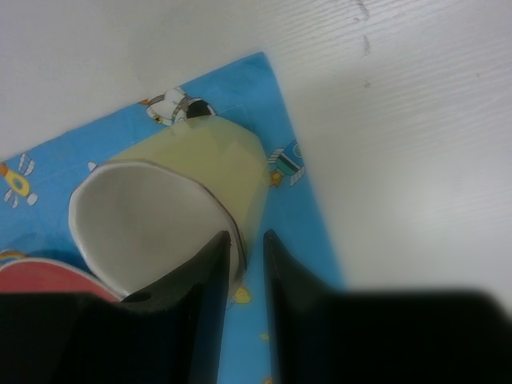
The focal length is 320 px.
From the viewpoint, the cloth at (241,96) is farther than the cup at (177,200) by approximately 35 millimeters.
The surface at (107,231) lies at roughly 159 millimeters from the camera.
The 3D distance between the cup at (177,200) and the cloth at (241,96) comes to 89 millimeters.
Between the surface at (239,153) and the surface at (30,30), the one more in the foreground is the surface at (239,153).
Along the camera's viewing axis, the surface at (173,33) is 217 millimeters out.
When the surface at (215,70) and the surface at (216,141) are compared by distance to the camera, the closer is the surface at (216,141).
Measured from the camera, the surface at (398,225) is 233 millimeters away.
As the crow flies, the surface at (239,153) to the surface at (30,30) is 200 millimeters.
